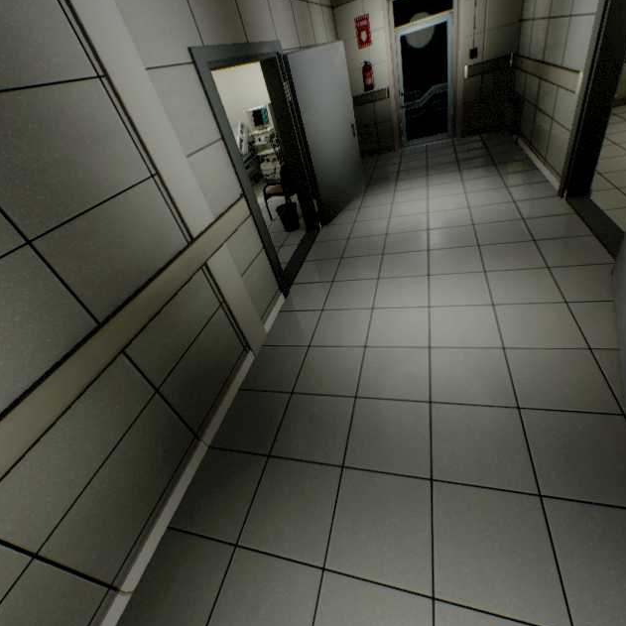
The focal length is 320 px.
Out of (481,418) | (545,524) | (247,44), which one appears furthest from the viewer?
(247,44)

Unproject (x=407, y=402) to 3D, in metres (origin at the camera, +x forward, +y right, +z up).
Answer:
(2.14, 0.64, -0.60)

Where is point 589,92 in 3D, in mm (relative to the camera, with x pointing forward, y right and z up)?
(3007, 2636, 2098)

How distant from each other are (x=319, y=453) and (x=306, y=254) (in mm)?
2705

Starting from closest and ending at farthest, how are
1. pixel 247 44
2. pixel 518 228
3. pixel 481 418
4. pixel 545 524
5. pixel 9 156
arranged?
pixel 9 156 → pixel 545 524 → pixel 481 418 → pixel 247 44 → pixel 518 228

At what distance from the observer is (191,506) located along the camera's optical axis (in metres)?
1.96

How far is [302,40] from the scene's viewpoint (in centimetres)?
423

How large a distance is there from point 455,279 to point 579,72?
2415 mm

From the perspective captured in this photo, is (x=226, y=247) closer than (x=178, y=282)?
No

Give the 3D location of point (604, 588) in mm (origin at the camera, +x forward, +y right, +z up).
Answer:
(1269, 1169, -1105)

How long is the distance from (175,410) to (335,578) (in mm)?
1274

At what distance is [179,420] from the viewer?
6.68 ft

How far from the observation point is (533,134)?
470cm

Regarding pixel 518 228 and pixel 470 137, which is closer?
pixel 518 228

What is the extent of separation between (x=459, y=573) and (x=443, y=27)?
7.78m

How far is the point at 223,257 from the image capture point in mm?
2464

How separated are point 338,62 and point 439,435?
15.9ft

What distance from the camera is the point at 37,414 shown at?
1.27 metres

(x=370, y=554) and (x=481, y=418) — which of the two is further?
(x=481, y=418)

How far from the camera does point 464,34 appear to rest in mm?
5549

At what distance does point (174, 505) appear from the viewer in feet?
6.41

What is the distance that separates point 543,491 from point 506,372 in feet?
2.47

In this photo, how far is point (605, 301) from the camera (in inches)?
93.4
